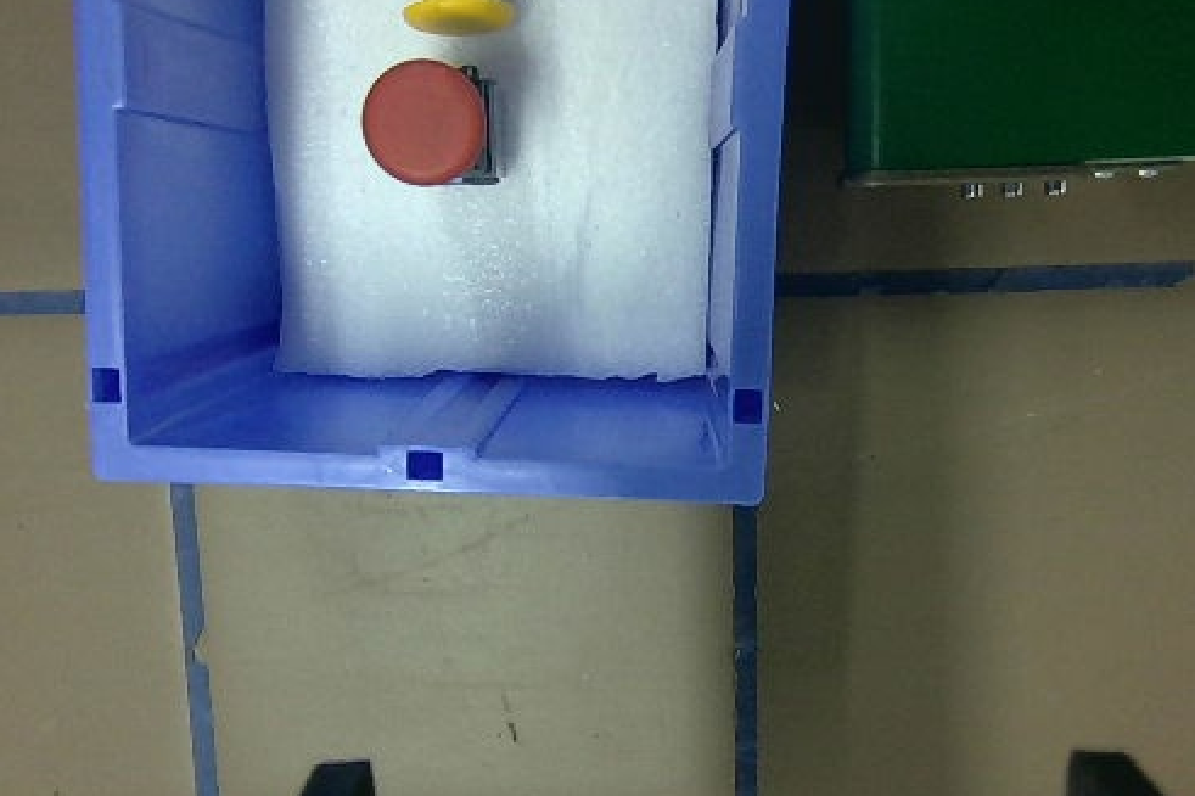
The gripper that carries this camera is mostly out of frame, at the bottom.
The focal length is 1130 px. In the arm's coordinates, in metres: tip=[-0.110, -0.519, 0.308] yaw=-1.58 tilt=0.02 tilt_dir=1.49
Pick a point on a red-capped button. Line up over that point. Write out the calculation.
Red-capped button: pixel (427, 120)
Spot straight below the gripper: (681, 508)
Offset right in the picture ≈ -0.076 m
Offset up in the picture ≈ 0.118 m
Picture right, in the arm's axes = (cos(yaw), sin(yaw)) = (cos(-1.58), sin(-1.58)) = (-0.009, -1.000)
Picture up, in the arm's axes = (-sin(yaw), cos(yaw)) = (1.000, -0.009)
Move = offset right * picture right + offset up * picture up = -0.076 * (-0.009, -1.000) + 0.118 * (1.000, -0.009) = (0.119, 0.075) m
Goal = tip + move = (-0.110, -0.519) + (0.119, 0.075) = (0.009, -0.444) m
Distance to move = sqrt(0.119^2 + 0.075^2) = 0.141 m
Lined up before the move (within 0.02 m)? 0.141 >= 0.02, so no
